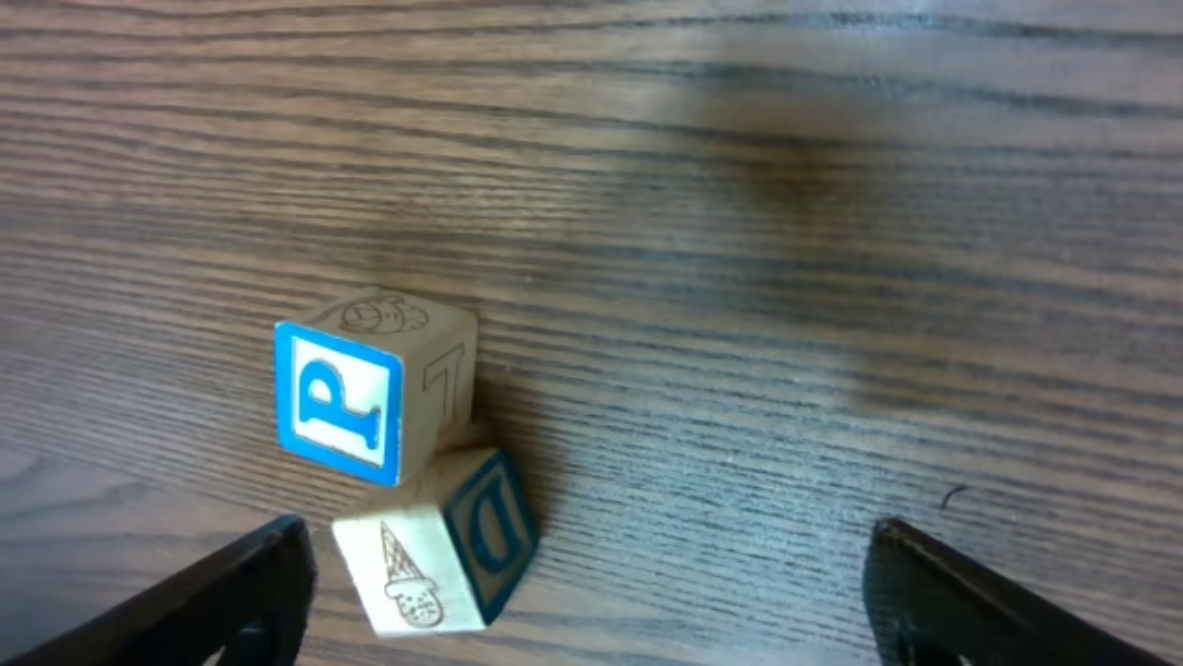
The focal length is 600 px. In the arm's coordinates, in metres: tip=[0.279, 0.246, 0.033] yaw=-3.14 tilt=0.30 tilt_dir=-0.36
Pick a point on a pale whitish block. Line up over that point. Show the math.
Pale whitish block: pixel (376, 352)
Where the gripper would land: (640, 430)
Offset right in the picture ~ -0.045 m
Offset up in the picture ~ 0.024 m
Picture right, in the arm's axes = (cos(yaw), sin(yaw)) = (cos(-3.14), sin(-3.14)) = (-1.000, -0.002)
Picture up, in the arm's axes = (-sin(yaw), cos(yaw)) = (0.002, -1.000)
Move = offset right * picture right + offset up * picture up = -0.045 * (-1.000, -0.002) + 0.024 * (0.002, -1.000) = (0.045, -0.024) m
Goal = tip + move = (0.279, 0.246) + (0.045, -0.024) = (0.324, 0.222) m
Distance to move = sqrt(0.045**2 + (-0.024)**2) = 0.051 m
Lined up before moving (within 0.02 m)? 0.051 >= 0.02, so no
